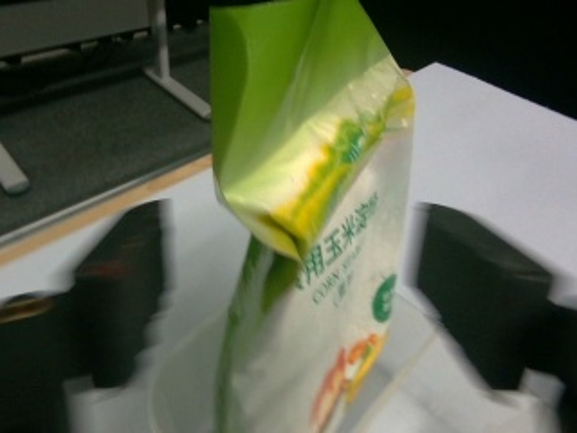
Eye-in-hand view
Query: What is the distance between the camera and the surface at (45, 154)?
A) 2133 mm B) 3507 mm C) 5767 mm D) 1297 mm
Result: D
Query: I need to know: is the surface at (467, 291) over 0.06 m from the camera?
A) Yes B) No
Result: A
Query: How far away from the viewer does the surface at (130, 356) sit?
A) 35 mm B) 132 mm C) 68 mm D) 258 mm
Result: C
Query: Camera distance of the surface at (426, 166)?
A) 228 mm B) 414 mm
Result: B
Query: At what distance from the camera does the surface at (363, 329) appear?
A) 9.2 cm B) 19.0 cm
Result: B
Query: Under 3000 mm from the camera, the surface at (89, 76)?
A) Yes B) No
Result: A
